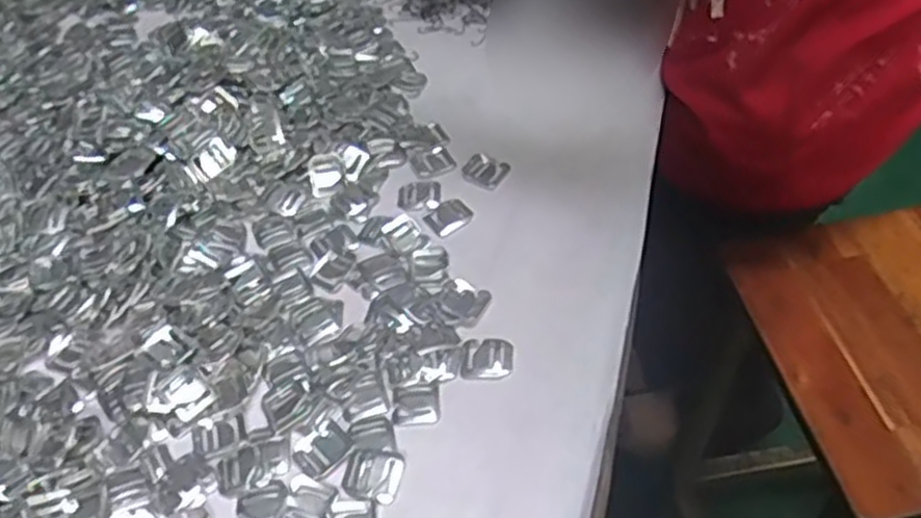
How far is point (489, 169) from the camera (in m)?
0.65
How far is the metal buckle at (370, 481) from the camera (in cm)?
48.6
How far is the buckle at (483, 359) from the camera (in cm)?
53.7
